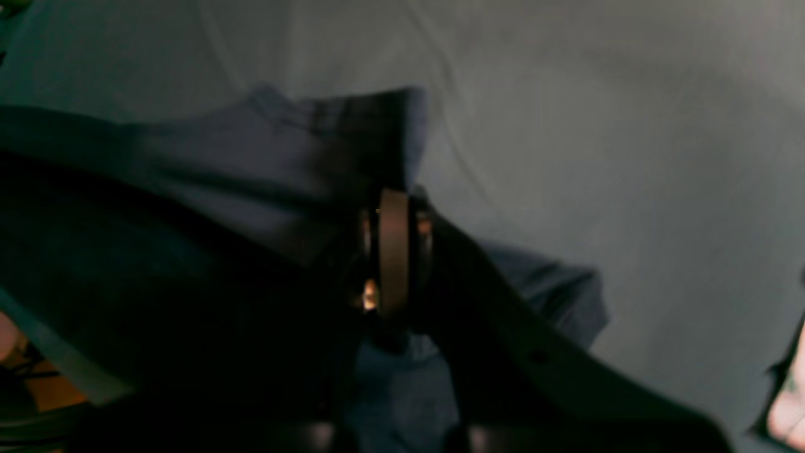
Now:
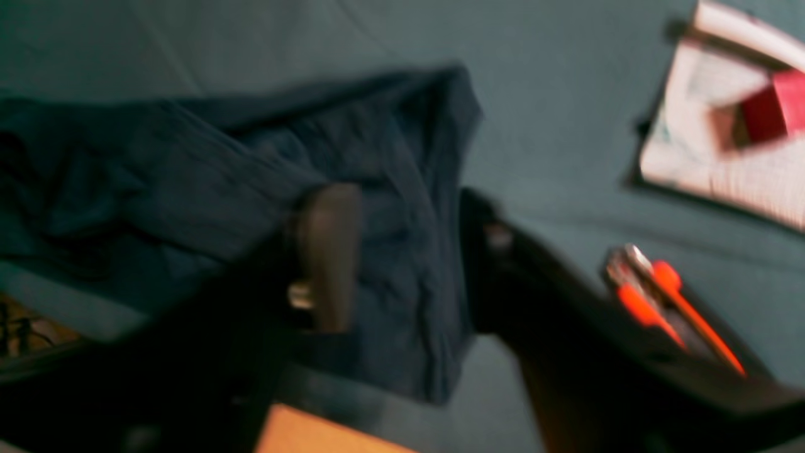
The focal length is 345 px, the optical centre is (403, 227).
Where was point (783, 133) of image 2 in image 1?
out of view
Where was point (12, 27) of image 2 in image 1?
[130, 113]
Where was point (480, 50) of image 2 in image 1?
[603, 244]
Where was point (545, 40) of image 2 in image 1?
[677, 249]
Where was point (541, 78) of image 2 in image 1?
[669, 289]
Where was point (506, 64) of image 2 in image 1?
[631, 265]
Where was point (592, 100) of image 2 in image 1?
[726, 326]
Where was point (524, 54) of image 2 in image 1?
[652, 259]
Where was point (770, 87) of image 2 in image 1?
out of view
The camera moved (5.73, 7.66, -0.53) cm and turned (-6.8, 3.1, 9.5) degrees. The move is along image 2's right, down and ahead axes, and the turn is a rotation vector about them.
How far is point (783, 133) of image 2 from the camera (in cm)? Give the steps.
Same point in image 1: out of view, so can't triangulate
Depth by eye ≈ 16.5 cm
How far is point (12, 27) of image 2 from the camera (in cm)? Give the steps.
Same point in image 1: (130, 113)
Lens distortion: too large to triangulate
Depth by eye ≈ 28.4 cm
